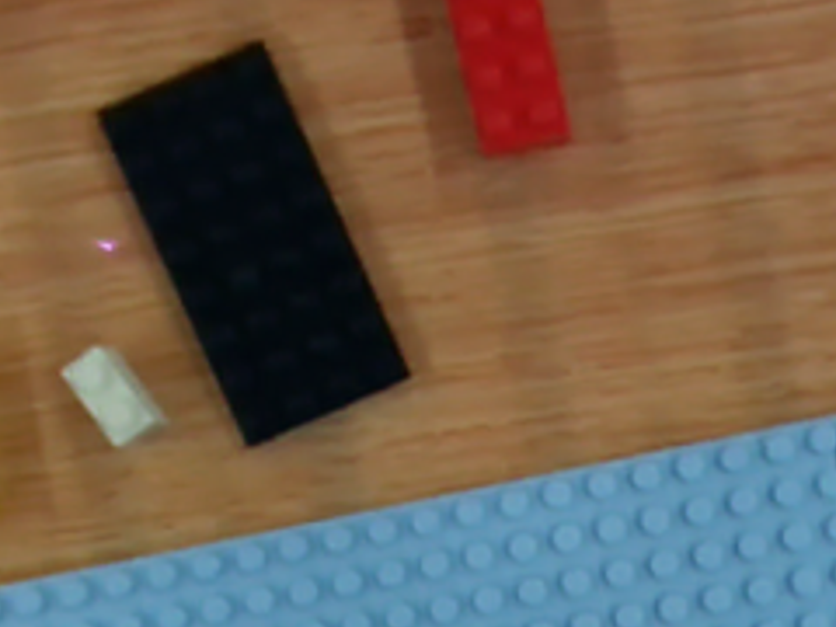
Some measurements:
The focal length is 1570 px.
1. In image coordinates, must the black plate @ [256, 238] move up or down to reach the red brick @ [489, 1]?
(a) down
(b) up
b
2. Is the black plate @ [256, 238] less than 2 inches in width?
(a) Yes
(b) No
a
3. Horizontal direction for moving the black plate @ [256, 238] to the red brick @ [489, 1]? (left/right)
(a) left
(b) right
b
